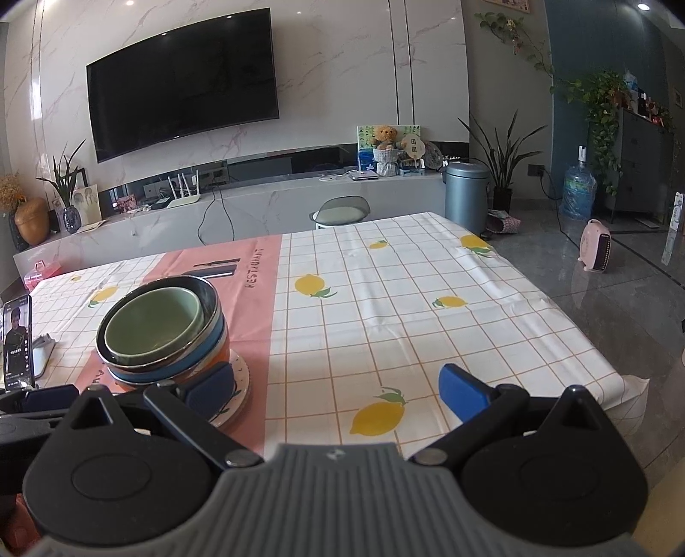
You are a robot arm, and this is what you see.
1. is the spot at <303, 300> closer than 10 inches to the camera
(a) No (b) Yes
a
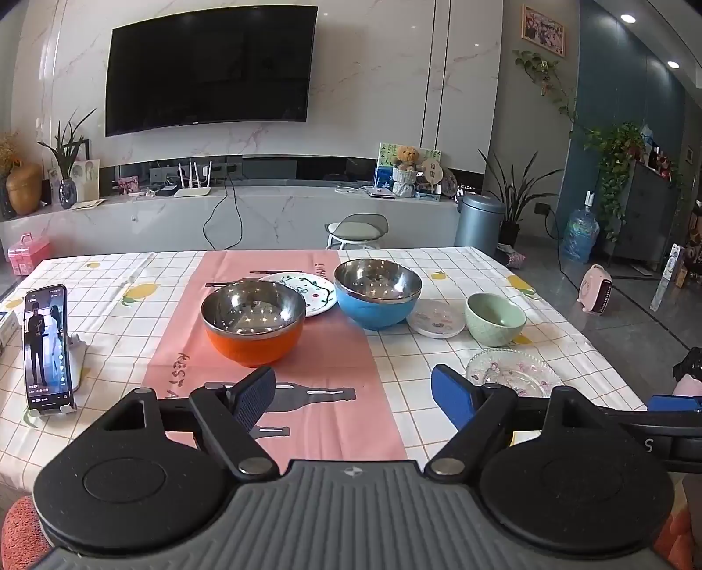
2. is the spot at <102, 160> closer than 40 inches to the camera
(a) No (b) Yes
a
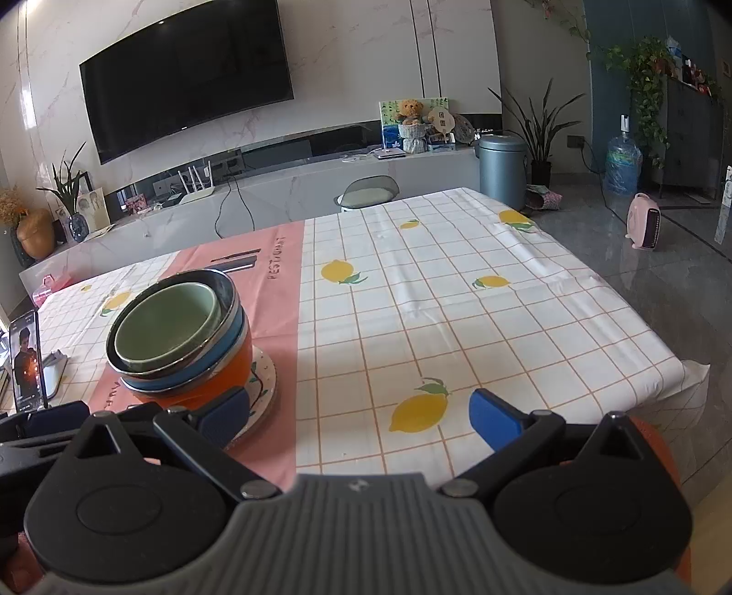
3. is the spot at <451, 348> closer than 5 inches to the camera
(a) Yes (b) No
b
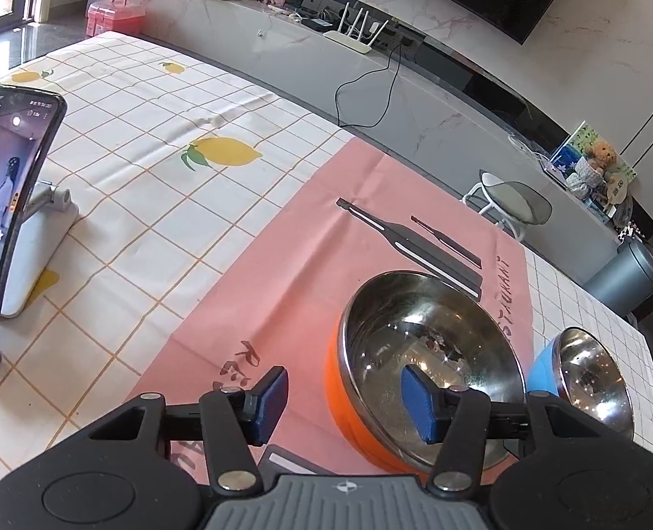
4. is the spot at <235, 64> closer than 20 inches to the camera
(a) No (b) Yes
a
